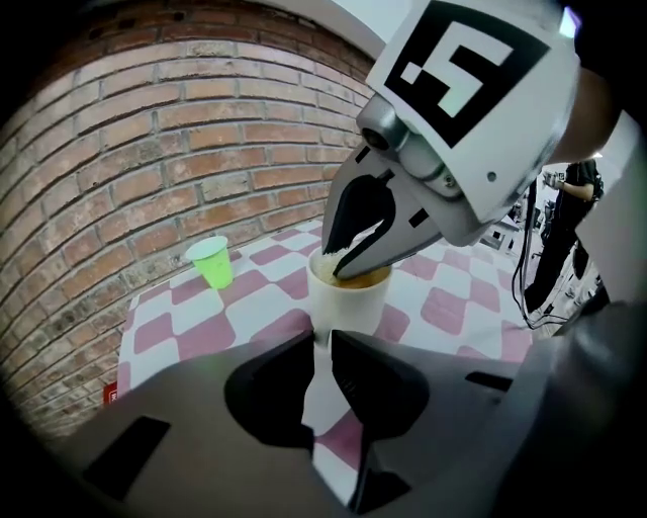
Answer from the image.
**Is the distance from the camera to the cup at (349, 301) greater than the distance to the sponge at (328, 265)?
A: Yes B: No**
B

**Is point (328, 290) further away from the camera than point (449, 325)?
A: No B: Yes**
A

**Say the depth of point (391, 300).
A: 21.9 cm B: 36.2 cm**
A

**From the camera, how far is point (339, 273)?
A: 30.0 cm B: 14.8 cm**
B

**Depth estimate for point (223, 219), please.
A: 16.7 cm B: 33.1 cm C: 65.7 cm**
B

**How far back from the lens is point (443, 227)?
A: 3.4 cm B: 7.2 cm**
B

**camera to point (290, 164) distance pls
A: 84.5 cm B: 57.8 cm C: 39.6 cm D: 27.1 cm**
C

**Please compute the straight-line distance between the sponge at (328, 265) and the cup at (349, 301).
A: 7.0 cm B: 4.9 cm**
B

